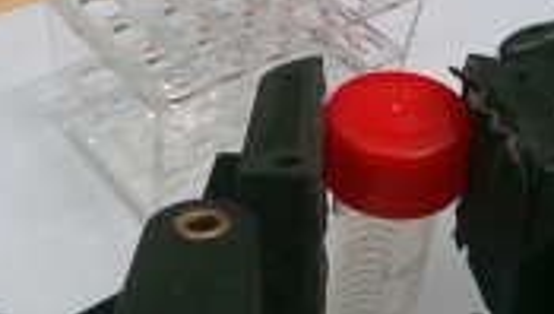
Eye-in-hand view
Prompt: depth of the spot at pixel (x=7, y=236)
(Unit: meters) Leave out the unit.
Response: 0.29

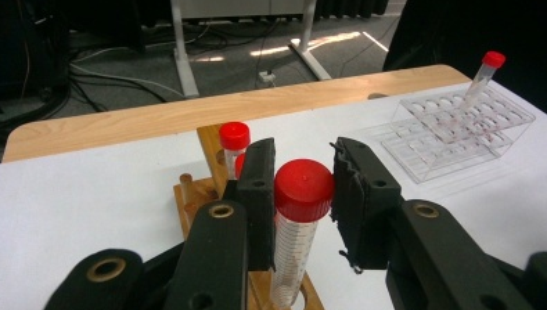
Prompt: depth of the spot at pixel (x=414, y=191)
(Unit: meters) Leave out the unit.
Response: 0.36

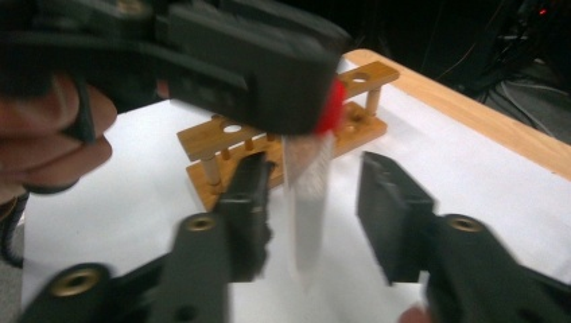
Prompt: depth of the spot at pixel (x=528, y=172)
(Unit: meters) Leave out the unit.
Response: 0.32

